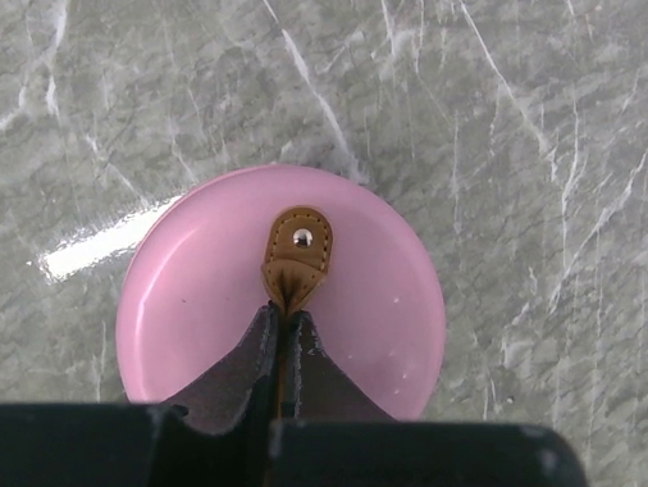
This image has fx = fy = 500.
The range from the camera to the spot at pixel (420, 203) is 326 mm.
Between the spot at pixel (450, 217) and the spot at pixel (37, 131), the one that lies farther from the camera is the spot at pixel (450, 217).
Of the spot at pixel (54, 359) and the spot at pixel (131, 274), the more distant from the viewpoint is the spot at pixel (54, 359).
From where the picture was taken, the spot at pixel (405, 408) is about 166 mm away.
The real-world distance between the spot at pixel (54, 359) and the spot at pixel (420, 203) is approximately 247 mm.
The camera's distance to the spot at pixel (413, 359) comes out to 164 mm.
